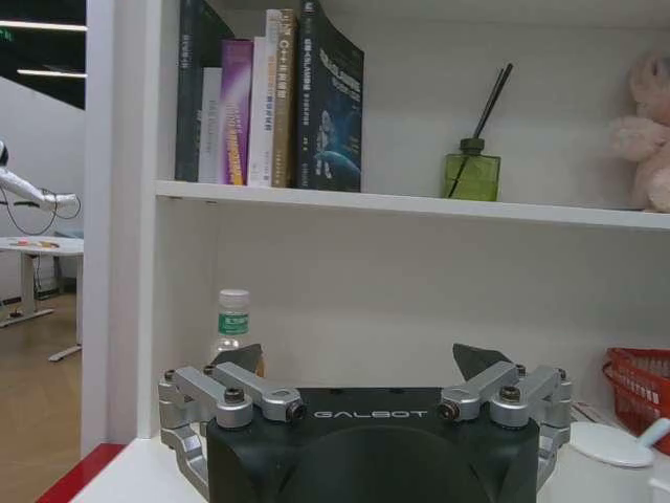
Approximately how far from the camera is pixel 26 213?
341.6 cm

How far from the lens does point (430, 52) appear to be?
2.263 feet

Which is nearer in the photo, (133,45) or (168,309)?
(168,309)

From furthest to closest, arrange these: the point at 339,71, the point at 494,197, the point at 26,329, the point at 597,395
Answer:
the point at 26,329, the point at 597,395, the point at 494,197, the point at 339,71

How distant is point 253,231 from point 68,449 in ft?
5.292

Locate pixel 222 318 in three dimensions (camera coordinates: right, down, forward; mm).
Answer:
(-149, 79, 542)

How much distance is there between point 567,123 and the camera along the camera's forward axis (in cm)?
69.2

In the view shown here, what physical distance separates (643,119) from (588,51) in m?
0.162

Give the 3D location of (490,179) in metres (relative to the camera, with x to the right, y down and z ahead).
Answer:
(0.251, -0.126, 0.667)

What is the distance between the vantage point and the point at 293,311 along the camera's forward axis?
74.9 cm

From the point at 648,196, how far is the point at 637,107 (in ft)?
0.615

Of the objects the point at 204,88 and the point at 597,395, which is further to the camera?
the point at 597,395

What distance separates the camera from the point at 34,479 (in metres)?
1.515

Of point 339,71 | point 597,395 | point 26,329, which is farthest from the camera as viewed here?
point 26,329

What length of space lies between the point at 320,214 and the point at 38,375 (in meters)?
2.526

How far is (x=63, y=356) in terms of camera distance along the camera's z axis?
269.5cm

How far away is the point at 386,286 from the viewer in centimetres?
73.6

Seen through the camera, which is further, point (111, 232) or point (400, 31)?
point (111, 232)

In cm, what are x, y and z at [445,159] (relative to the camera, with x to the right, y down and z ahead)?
(17.9, -16.0, 67.4)

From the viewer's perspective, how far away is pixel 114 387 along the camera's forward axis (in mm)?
786

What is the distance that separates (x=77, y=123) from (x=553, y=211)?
5125 millimetres

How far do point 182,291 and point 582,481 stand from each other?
541 mm

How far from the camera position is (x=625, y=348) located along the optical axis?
2.366 feet
